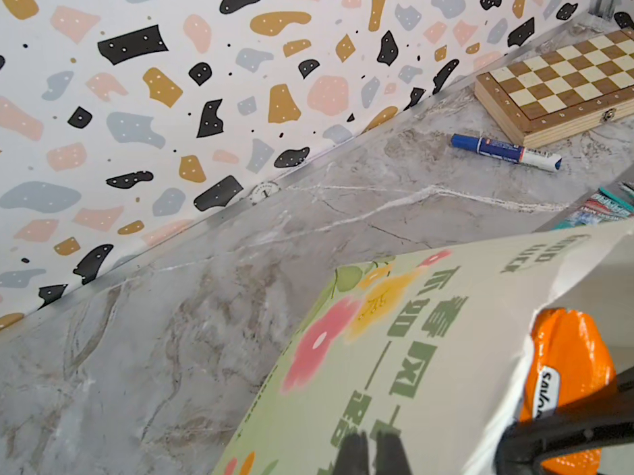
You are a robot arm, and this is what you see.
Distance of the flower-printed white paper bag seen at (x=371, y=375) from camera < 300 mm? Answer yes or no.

Yes

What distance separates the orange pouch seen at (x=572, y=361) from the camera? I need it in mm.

About 154 mm

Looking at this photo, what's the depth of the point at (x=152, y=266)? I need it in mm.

About 530 mm

